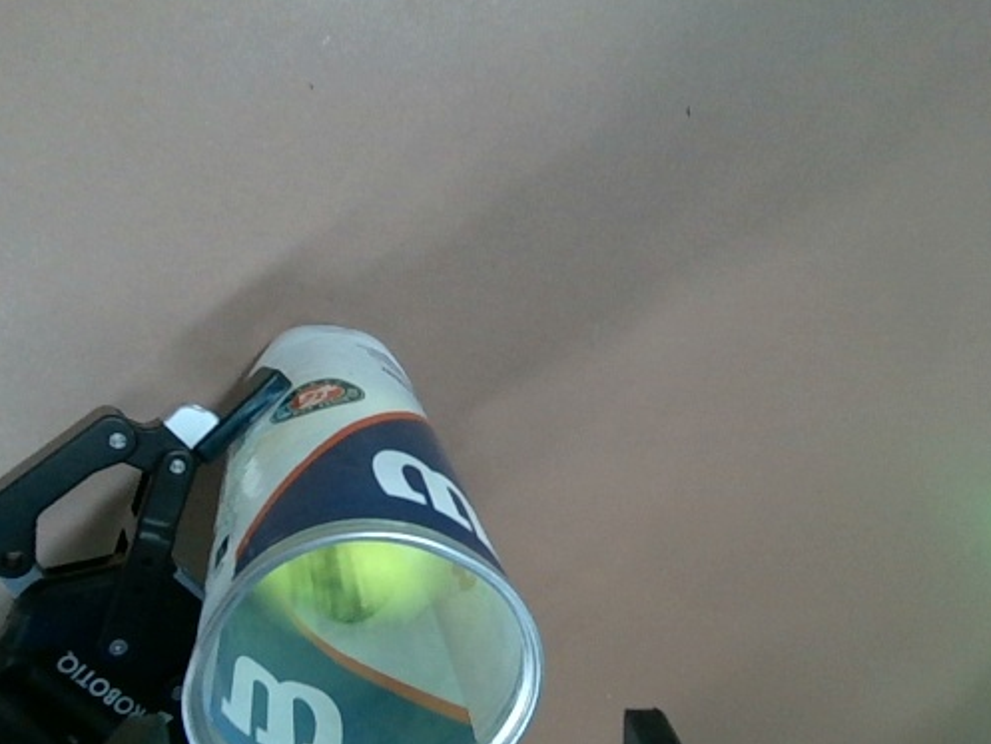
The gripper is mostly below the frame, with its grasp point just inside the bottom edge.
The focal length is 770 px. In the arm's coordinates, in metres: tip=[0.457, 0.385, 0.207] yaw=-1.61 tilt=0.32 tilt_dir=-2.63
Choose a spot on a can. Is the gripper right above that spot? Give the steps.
Can: at (361, 681)
Going straight down, the gripper lands at: (376, 597)
Gap right in the image ~ -0.006 m
Gap up in the image ~ -0.017 m
Image right, in the arm's axes = (cos(yaw), sin(yaw)) = (cos(-1.61), sin(-1.61)) = (-0.039, -0.999)
Image up, in the arm's axes = (-sin(yaw), cos(yaw)) = (0.999, -0.039)
Move = gap right * image right + gap up * image up = -0.006 * (-0.039, -0.999) + (-0.017) * (0.999, -0.039) = (-0.017, 0.007) m
Target = tip + move = (0.457, 0.385) + (-0.017, 0.007) = (0.440, 0.392) m
Distance to move = sqrt((-0.017)**2 + 0.007**2) = 0.018 m
Lined up (within 0.02 m)? 0.018 < 0.02, so yes
